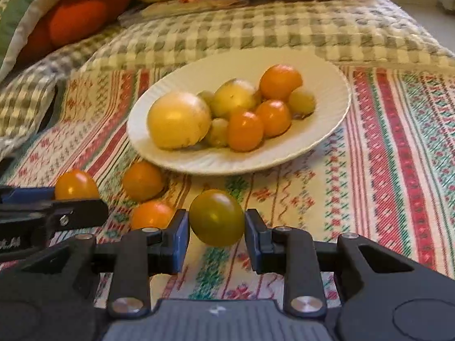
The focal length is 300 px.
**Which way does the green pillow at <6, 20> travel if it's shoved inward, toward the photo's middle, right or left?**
right

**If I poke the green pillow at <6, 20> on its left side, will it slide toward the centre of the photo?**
yes

